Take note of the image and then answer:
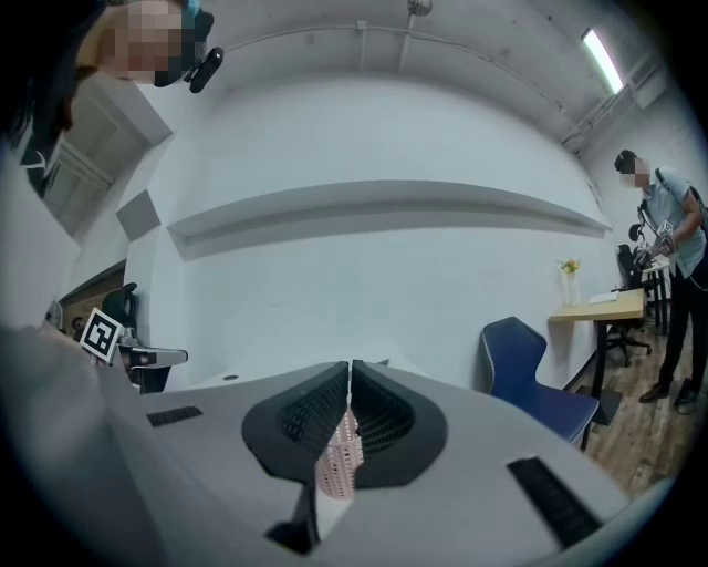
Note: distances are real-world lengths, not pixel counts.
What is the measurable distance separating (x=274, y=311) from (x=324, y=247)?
1.194ft

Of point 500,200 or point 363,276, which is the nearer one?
point 363,276

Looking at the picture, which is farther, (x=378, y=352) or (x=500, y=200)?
(x=500, y=200)

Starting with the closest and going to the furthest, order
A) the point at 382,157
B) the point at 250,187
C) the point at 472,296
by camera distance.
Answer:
the point at 250,187 < the point at 382,157 < the point at 472,296

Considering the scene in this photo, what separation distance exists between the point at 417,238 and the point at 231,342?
1.018 metres

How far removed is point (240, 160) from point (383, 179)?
738 millimetres

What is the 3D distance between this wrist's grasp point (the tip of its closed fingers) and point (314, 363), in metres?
0.642

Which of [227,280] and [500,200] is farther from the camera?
[500,200]

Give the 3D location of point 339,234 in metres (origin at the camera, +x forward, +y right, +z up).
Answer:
(0.765, -0.072, 0.214)

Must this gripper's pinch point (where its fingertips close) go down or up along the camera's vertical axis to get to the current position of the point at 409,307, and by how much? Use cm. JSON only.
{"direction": "down", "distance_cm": 6.8}

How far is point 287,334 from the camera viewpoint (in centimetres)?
66.8

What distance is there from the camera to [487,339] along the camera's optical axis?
642 millimetres

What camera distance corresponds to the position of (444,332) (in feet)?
2.285

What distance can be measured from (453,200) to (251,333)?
1.245m

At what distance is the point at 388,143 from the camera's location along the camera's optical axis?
69.6 centimetres

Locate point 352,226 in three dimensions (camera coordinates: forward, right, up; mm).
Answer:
(776, -9, 256)

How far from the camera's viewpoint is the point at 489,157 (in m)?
0.739

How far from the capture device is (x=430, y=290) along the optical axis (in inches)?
28.80

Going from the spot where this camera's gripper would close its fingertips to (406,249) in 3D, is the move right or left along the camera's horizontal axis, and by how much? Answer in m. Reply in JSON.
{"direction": "right", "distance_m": 0.254}

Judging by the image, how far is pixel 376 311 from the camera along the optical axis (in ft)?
2.308

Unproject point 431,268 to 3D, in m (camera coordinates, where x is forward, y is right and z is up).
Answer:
(0.753, 0.370, 0.054)

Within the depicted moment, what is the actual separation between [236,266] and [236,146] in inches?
27.53

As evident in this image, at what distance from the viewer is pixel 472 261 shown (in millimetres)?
772

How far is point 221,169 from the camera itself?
0.642m

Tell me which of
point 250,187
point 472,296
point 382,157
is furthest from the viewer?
point 472,296

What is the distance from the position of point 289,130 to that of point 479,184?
1063 mm

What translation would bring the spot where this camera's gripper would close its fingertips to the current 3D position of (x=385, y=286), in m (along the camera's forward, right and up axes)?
(0.620, 0.144, 0.025)
